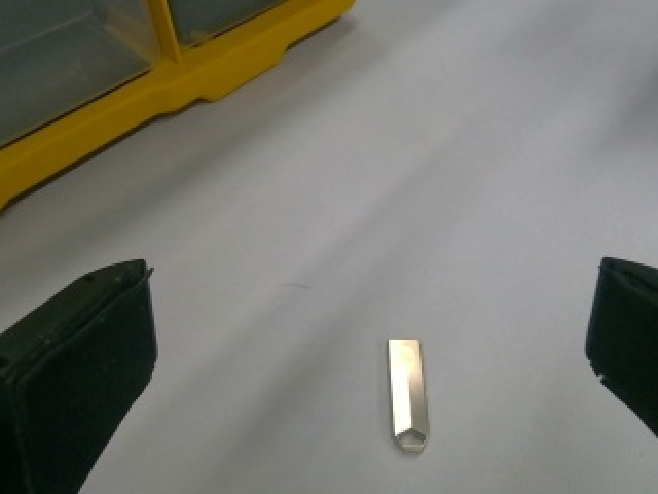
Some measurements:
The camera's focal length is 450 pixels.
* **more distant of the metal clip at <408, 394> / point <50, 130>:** point <50, 130>
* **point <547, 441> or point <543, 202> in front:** point <547, 441>
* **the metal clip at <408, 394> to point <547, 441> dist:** 1.9 inches
